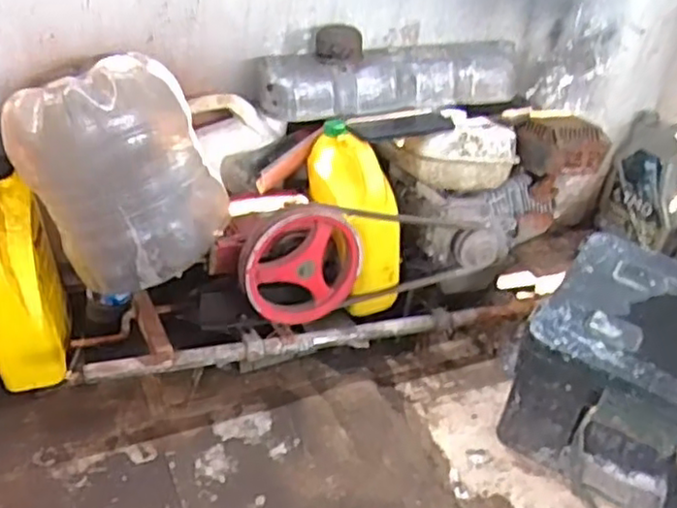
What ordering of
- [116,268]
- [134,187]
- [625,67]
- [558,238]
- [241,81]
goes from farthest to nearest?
1. [558,238]
2. [625,67]
3. [241,81]
4. [116,268]
5. [134,187]

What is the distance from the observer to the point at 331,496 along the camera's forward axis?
3.194 feet

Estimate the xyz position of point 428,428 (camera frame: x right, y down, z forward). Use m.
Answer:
(0.146, 0.285, 1.123)

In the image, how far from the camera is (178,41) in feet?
3.559

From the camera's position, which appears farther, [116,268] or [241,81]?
[241,81]

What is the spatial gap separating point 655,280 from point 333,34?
0.663 meters

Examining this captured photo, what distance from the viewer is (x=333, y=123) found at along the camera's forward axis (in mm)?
1106

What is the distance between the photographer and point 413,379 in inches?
48.20

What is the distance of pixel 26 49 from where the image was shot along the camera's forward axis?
100.0 cm

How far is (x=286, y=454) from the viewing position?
1.033 meters

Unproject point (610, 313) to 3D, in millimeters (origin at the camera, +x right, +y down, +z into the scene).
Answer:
(413, 90, 1045)

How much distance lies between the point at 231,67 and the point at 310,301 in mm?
409

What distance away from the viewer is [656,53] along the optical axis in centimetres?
146.3

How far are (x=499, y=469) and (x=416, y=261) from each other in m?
0.363

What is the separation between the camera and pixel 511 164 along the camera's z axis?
1.171m

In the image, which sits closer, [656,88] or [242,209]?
[242,209]

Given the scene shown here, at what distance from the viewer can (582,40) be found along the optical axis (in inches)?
54.39

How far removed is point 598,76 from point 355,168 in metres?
0.703

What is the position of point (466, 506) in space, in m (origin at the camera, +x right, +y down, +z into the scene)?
(0.186, 0.368, 1.005)

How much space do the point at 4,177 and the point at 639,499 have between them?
106.6 centimetres

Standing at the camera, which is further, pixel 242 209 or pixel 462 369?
pixel 462 369

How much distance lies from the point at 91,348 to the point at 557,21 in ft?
3.429

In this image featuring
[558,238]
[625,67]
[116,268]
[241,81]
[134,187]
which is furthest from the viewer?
[558,238]
